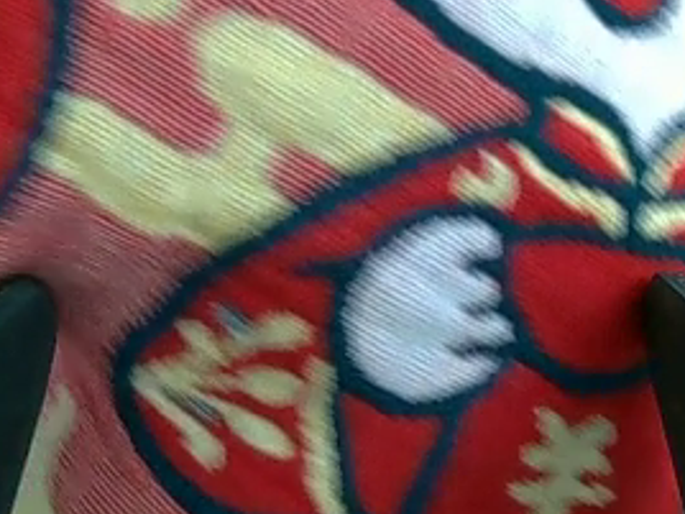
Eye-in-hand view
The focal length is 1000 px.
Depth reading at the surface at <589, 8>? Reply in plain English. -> About 15.2cm from the camera.
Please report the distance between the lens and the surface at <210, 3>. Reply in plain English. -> About 13.4cm from the camera.
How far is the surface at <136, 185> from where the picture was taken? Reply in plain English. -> Depth: 13.4cm.
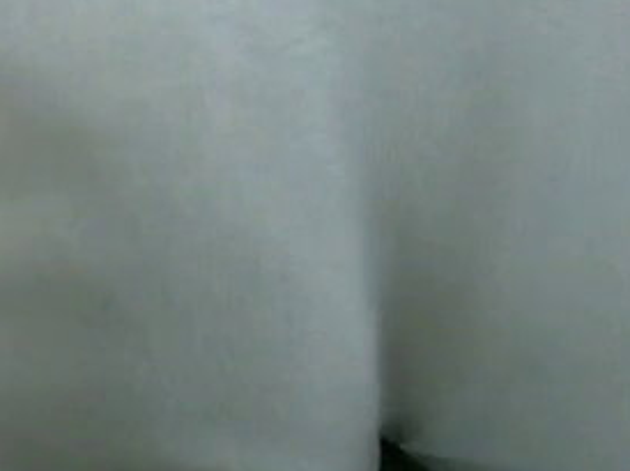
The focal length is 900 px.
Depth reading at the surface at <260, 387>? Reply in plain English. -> About 10.4cm from the camera.
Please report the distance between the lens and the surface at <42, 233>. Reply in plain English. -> About 9.6cm from the camera.
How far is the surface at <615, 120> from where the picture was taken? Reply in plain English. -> Depth: 12.5cm.
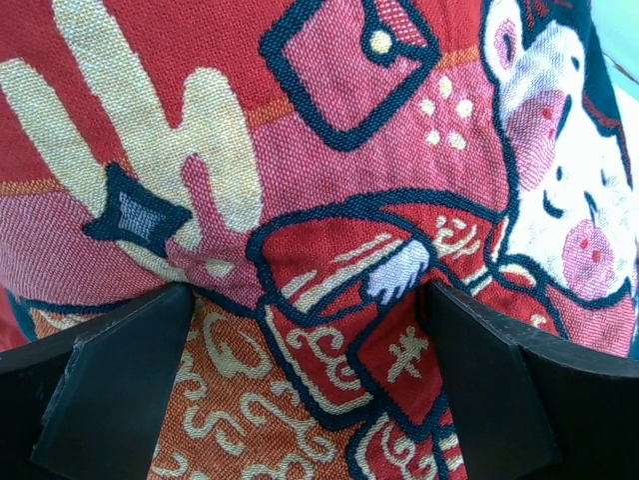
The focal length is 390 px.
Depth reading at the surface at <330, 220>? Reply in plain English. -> About 11.7cm from the camera.
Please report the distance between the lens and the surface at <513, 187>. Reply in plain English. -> About 12.7cm from the camera.
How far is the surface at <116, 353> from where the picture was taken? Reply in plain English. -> Depth: 9.7cm.
